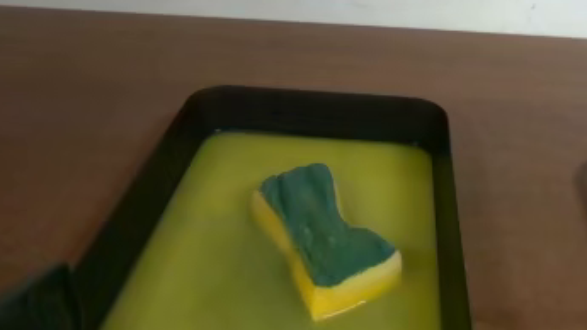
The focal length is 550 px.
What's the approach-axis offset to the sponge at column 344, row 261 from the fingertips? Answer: Around 5.8 inches forward.
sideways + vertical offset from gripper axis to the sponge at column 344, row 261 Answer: Move the gripper 0.2 inches left and 5.2 inches down.
